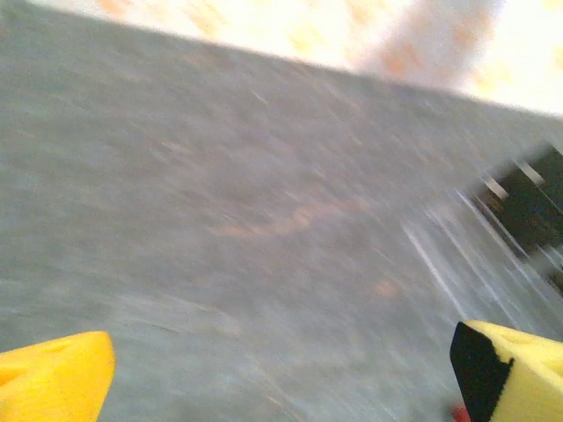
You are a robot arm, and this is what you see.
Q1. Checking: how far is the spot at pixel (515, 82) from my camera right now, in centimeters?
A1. 50.6 centimeters

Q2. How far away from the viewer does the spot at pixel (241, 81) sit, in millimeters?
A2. 487 millimeters

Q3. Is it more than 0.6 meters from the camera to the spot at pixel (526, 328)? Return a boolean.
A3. False

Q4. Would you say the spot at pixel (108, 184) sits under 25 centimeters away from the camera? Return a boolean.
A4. False

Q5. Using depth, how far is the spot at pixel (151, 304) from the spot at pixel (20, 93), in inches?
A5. 12.9 inches

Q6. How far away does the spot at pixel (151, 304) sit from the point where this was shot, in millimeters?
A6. 314 millimeters

